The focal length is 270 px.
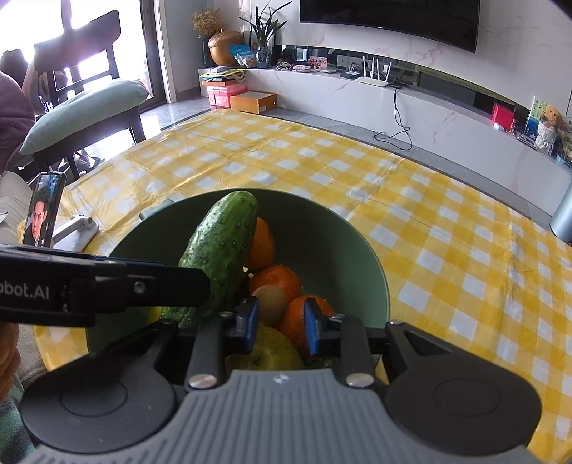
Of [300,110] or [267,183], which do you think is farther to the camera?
[300,110]

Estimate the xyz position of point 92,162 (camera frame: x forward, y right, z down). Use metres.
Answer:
(1.413, -1.265, -0.521)

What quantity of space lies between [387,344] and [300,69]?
200.5 cm

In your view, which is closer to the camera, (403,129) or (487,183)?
(487,183)

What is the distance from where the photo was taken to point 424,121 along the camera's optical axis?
1.29 meters

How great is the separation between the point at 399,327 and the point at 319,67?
2090mm

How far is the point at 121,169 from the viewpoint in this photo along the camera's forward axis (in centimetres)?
43.5

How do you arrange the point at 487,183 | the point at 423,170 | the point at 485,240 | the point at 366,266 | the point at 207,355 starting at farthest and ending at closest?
the point at 487,183 → the point at 423,170 → the point at 485,240 → the point at 366,266 → the point at 207,355

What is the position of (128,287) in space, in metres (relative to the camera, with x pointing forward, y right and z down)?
(0.088, -0.058, 0.018)

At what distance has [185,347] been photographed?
0.274 feet

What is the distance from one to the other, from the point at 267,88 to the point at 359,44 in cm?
76.7

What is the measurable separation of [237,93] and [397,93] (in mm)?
1210

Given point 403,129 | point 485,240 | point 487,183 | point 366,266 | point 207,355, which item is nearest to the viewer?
point 207,355

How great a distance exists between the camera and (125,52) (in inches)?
68.03

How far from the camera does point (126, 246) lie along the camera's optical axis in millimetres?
185

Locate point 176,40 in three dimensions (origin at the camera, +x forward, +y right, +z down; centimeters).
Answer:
(185.2, -99.4, -187.6)

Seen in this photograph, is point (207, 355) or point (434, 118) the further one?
point (434, 118)

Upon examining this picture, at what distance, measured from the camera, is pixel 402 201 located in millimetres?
346

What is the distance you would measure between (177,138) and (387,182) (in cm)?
43.0

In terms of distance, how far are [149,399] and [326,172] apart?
15.29 inches

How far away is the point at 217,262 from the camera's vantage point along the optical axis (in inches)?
5.90

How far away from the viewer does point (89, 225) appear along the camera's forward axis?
0.30 metres

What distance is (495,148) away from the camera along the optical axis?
107.3 cm
